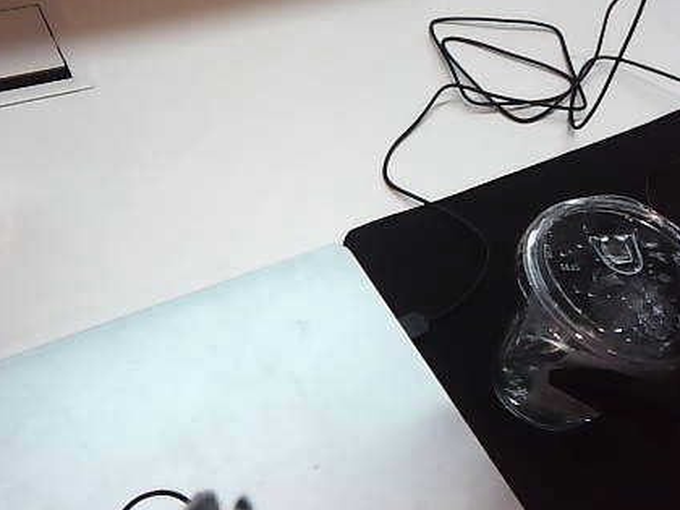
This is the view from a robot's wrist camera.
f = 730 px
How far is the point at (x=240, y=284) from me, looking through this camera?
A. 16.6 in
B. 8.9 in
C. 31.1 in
A. 16.6 in
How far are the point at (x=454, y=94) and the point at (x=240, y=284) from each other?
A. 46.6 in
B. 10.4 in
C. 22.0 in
B. 10.4 in
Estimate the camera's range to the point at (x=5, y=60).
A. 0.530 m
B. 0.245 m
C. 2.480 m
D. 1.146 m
A. 0.530 m
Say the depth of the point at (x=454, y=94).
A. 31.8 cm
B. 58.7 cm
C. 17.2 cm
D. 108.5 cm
B. 58.7 cm
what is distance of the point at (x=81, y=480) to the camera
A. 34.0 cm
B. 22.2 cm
A. 34.0 cm
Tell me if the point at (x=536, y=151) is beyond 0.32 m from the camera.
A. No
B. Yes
B. Yes
